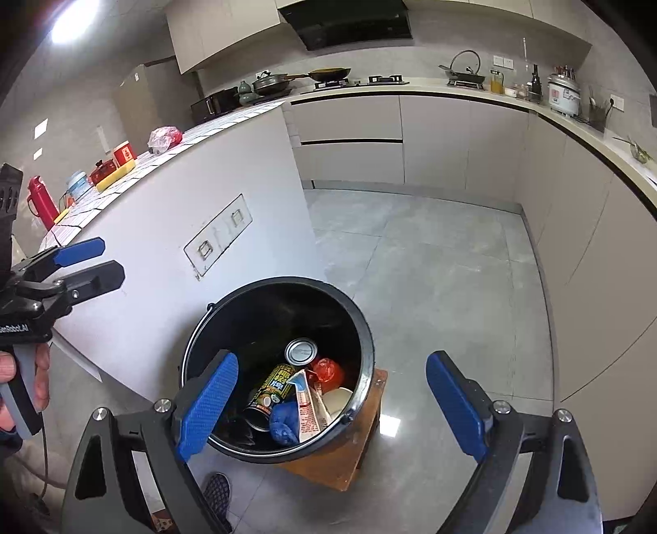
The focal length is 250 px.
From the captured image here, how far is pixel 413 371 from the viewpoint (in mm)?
876

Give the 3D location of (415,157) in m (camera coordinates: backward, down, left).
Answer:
(-1.474, -0.840, -0.566)

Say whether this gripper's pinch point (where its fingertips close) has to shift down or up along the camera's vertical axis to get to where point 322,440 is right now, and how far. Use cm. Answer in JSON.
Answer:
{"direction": "down", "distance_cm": 10.2}

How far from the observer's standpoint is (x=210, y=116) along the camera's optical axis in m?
1.881

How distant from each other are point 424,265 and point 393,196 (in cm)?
75.4

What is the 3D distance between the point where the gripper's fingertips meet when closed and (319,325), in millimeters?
254

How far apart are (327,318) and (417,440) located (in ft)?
2.163

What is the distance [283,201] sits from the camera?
2.156ft

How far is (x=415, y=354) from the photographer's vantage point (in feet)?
3.030

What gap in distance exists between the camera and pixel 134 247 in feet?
0.972

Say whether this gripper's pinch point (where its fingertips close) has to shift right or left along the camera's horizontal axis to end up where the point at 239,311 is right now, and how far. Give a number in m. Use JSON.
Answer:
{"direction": "left", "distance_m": 0.136}

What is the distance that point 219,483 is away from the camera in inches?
24.56

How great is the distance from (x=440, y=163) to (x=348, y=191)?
29.65 inches

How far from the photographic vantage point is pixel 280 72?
67.47 inches

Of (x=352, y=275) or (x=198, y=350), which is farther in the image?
(x=352, y=275)

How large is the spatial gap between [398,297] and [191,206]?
945 mm

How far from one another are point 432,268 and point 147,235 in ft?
3.952

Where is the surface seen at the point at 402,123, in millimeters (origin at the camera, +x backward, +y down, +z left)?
(-1322, -1014, -452)

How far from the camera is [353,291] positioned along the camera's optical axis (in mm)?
1203

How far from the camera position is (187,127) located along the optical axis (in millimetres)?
2025

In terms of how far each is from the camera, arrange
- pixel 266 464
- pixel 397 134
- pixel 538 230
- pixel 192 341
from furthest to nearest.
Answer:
pixel 397 134, pixel 538 230, pixel 266 464, pixel 192 341

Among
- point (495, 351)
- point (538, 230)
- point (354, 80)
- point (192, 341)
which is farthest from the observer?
point (354, 80)

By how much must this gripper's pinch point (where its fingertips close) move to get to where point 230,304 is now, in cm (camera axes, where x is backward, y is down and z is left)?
(-21.2, -0.6, 14.5)

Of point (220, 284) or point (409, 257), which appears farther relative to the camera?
point (409, 257)

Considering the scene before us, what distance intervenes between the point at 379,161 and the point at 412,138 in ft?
1.020

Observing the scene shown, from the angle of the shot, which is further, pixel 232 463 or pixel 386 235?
pixel 386 235

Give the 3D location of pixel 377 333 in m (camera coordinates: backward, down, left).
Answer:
(-1.024, 0.209, -0.193)
